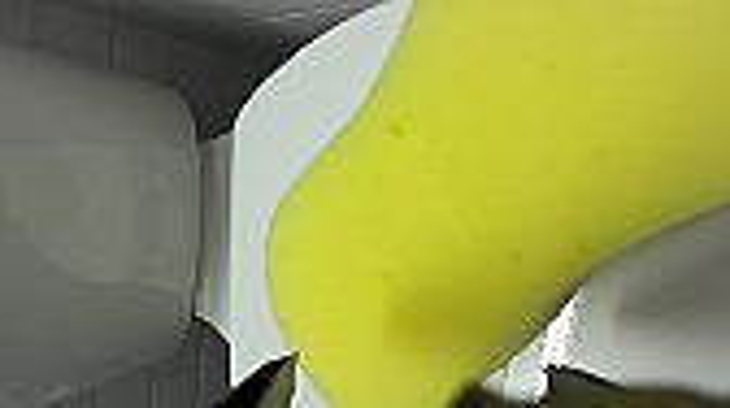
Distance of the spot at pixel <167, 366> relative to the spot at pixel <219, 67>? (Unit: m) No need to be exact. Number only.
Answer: 0.51
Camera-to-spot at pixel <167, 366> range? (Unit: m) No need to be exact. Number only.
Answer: 0.65
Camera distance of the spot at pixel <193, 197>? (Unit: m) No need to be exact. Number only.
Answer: 0.43
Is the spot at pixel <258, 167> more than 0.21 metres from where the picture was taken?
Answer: Yes.
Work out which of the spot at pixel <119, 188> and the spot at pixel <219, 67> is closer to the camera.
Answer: spot at pixel <119, 188>
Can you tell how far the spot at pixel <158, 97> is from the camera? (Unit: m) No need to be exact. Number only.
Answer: 0.43
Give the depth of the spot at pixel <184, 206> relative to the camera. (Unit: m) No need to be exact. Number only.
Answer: 0.42
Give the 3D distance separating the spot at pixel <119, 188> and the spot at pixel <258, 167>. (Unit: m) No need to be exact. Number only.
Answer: 0.18
